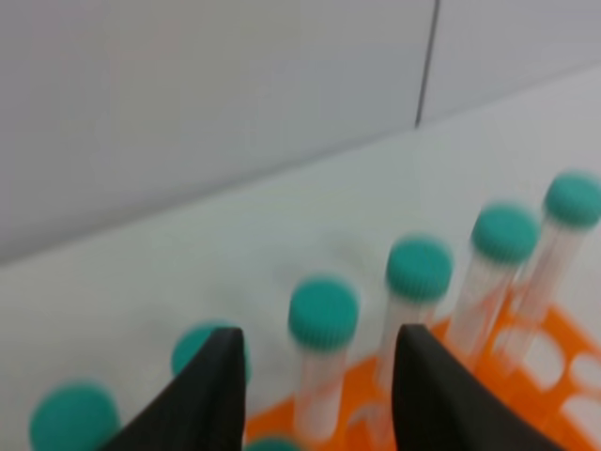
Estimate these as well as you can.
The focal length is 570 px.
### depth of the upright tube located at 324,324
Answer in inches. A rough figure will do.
6 in.

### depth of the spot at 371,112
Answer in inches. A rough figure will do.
16 in.

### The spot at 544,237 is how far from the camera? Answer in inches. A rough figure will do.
9 in.

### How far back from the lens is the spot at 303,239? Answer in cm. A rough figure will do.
36 cm.

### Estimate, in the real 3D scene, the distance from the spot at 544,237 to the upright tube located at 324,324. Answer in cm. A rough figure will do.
11 cm.

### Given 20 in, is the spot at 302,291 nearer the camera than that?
Yes.

